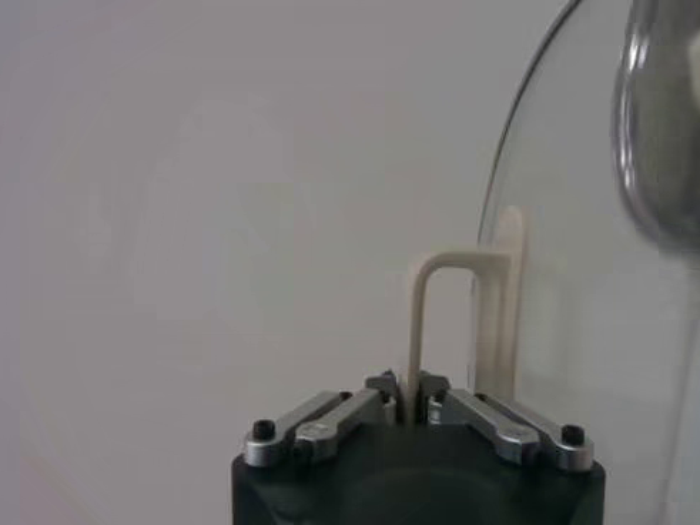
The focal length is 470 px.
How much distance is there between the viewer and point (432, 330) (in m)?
0.574

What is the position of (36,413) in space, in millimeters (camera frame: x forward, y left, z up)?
(663, 423, -203)

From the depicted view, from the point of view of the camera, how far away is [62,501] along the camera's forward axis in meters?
0.662

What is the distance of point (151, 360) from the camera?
2.078 ft

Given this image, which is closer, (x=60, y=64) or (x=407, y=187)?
(x=407, y=187)

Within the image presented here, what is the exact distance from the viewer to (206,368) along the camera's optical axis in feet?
2.033

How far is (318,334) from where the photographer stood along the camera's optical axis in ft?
1.949

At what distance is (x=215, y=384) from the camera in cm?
61.8

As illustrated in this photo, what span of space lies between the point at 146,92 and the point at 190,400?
1.315ft

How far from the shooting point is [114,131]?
0.632 meters

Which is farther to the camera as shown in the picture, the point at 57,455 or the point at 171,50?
the point at 57,455

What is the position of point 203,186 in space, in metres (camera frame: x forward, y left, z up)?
(0.616, 0.187, 0.097)

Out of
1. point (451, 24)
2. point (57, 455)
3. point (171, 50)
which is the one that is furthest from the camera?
point (57, 455)

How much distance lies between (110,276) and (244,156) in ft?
0.785

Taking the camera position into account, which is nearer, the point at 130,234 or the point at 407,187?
the point at 407,187

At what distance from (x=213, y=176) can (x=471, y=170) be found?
32.5 cm

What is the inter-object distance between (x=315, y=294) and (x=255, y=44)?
322 mm

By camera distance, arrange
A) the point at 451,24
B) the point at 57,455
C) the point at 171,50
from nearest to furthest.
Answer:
the point at 451,24 < the point at 171,50 < the point at 57,455

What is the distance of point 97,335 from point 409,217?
0.441 meters

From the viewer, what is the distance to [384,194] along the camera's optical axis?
577 millimetres

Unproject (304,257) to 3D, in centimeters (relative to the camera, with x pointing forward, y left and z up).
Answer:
(59.5, 5.6, 0.6)

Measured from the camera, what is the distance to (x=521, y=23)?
1.787ft

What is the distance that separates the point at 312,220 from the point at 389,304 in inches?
5.59
